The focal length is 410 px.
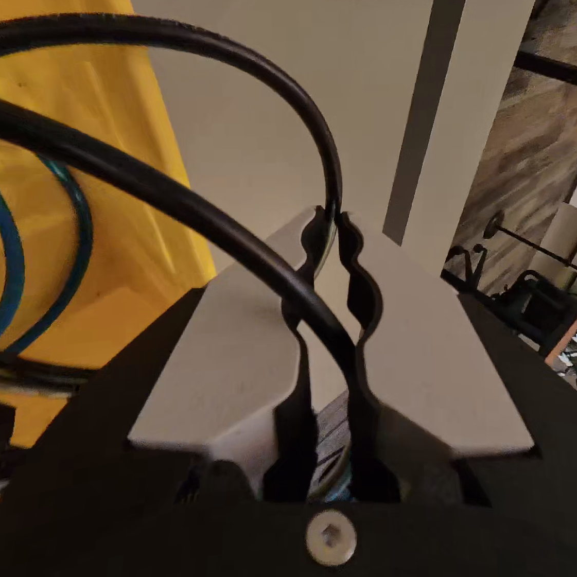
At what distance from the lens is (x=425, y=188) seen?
0.45 m

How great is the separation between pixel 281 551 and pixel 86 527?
0.087ft

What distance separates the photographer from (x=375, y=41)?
274mm

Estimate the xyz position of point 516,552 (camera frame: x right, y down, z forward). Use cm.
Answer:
(2.7, 3.0, 4.9)

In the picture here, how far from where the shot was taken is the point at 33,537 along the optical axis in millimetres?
60

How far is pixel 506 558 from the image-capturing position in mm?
48

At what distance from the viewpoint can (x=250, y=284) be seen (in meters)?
0.10

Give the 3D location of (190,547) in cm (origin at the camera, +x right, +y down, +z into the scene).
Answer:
(-1.1, 3.0, 5.3)

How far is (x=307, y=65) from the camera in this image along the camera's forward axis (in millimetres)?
251

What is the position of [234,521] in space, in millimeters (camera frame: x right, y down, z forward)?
(-6, 28, 55)

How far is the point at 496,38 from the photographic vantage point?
370mm

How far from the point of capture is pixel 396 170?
0.39m

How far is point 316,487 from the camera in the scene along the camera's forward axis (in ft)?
0.51
